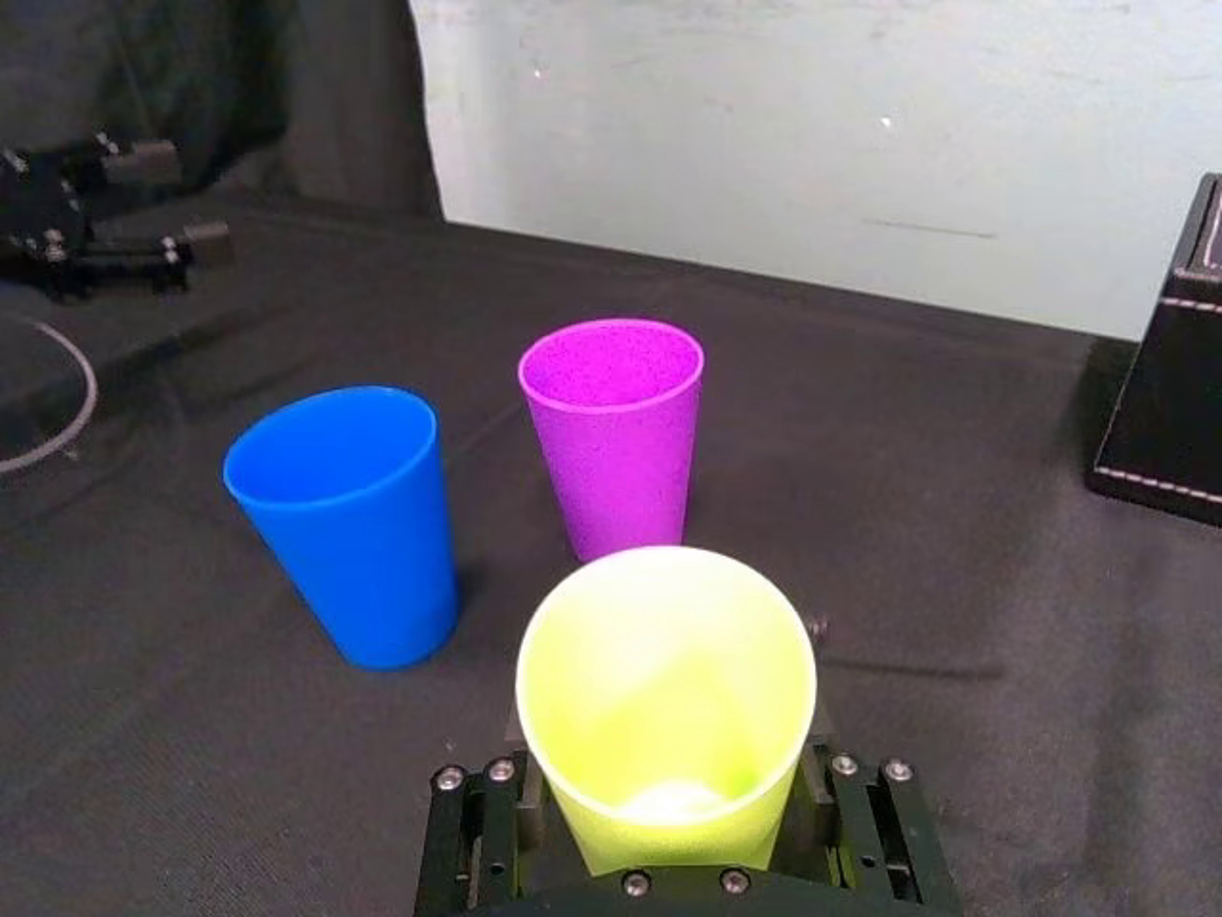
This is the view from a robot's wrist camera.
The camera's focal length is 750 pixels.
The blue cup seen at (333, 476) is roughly 5.8 cm across.
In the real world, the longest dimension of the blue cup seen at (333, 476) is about 9.4 cm.
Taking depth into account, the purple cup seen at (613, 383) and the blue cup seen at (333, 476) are 11.1 cm apart.
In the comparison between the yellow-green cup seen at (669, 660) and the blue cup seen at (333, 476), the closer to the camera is the yellow-green cup.
